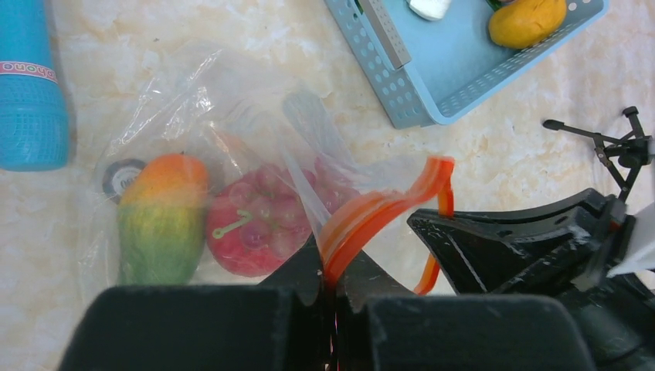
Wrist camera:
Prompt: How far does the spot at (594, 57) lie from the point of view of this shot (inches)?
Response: Approximately 19.9 inches

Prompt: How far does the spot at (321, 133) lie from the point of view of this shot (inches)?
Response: Approximately 13.3 inches

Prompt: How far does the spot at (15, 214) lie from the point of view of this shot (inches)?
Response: Approximately 9.8 inches

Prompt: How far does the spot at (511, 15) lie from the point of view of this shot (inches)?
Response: Approximately 15.0 inches

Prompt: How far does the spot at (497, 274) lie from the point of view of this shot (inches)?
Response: Approximately 8.4 inches

